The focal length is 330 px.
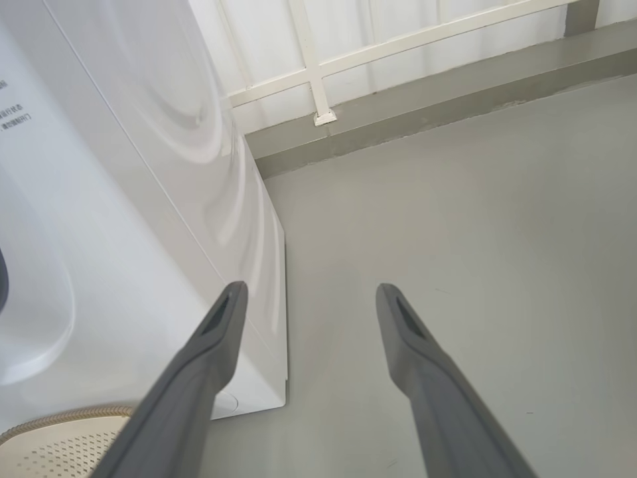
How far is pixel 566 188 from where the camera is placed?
2.081ft

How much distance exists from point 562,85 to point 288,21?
0.758 metres

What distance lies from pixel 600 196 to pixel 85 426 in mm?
891

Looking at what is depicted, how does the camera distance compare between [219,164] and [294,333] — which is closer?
[219,164]

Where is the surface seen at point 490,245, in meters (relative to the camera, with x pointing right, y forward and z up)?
(0.300, 0.584, -0.013)

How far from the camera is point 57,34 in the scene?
0.187 meters

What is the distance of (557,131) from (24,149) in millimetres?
969

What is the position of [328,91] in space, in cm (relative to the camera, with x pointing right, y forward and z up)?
(3.4, 105.1, 46.9)

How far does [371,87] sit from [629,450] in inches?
40.43

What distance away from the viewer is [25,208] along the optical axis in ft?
0.759

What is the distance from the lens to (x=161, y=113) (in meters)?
0.297

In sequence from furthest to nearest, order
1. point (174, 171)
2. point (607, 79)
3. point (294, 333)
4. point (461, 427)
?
1. point (607, 79)
2. point (294, 333)
3. point (174, 171)
4. point (461, 427)

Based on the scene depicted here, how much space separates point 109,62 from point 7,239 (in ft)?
0.554

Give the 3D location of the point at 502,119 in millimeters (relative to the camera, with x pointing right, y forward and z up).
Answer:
(493, 891, 318)

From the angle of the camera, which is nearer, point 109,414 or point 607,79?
point 109,414

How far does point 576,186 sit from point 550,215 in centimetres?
10.2

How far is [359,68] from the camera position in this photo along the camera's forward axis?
1018mm

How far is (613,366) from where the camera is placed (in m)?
0.393

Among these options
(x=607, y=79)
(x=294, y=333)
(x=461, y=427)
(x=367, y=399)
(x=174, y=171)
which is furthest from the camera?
(x=607, y=79)

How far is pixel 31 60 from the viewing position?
0.169 meters

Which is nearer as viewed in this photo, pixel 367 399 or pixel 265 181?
pixel 367 399

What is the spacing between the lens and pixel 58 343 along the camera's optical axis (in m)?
0.326

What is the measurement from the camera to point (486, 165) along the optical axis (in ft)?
2.491
